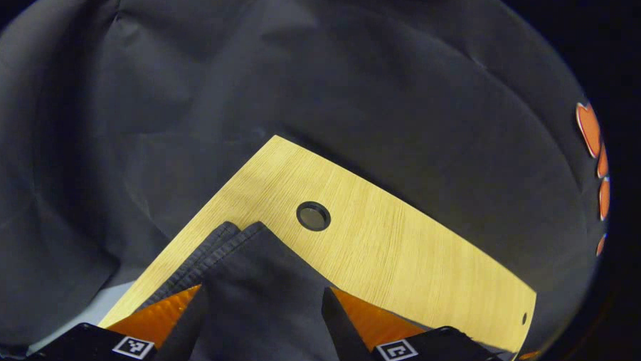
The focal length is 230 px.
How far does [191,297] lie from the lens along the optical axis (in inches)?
4.07

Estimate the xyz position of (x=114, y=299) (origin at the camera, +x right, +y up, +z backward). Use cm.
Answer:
(-84.5, -57.8, -53.7)

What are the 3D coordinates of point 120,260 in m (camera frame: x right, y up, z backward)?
(-0.729, -0.334, -0.552)

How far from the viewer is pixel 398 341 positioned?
6.8 centimetres

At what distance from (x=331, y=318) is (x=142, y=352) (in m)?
0.112

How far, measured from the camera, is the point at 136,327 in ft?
0.182

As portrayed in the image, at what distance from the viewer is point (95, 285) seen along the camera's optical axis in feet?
1.503

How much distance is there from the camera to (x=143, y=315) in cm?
6.9

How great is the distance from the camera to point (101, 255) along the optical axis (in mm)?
451

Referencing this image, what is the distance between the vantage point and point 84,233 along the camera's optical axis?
1.147 feet

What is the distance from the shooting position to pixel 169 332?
0.204 ft

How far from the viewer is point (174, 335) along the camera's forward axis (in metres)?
0.064

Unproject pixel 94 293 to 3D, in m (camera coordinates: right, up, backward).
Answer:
(-0.885, -0.516, -0.455)
